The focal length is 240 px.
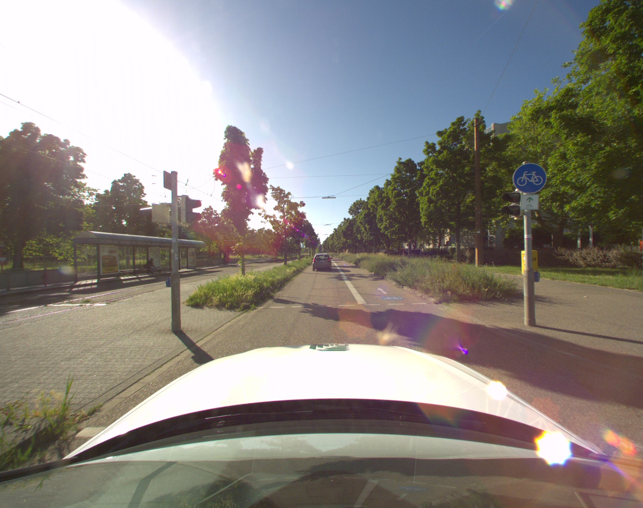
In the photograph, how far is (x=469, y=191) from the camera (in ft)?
60.7

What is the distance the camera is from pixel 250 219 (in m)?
10.8

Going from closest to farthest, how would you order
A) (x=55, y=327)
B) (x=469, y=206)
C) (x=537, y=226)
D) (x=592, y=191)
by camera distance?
(x=55, y=327)
(x=592, y=191)
(x=469, y=206)
(x=537, y=226)

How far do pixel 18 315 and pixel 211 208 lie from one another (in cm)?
5634

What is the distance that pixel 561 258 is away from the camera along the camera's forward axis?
19.2 metres

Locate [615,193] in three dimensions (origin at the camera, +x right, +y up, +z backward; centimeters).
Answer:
(916, 184, -760)

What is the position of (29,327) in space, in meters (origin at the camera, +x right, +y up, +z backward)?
(-6.57, -1.63, -5.34)

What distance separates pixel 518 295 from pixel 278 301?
7.50 meters

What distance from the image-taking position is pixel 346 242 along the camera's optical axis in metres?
78.3

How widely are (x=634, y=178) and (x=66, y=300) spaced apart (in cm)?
2140

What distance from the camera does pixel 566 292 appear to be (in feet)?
24.9

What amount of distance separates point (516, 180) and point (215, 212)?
212ft

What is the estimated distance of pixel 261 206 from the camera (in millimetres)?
11150

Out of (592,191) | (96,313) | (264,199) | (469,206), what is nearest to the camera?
(96,313)

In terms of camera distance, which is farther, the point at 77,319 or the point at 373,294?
the point at 373,294

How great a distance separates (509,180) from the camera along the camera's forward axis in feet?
15.7

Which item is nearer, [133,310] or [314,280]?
[133,310]

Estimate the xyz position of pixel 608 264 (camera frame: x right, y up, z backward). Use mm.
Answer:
(19595, -784, -16704)

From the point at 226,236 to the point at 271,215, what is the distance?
140ft

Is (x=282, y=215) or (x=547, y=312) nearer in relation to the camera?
(x=547, y=312)

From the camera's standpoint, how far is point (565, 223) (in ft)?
75.9

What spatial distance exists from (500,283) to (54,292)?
58.8 feet

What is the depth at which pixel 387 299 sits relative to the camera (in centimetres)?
775
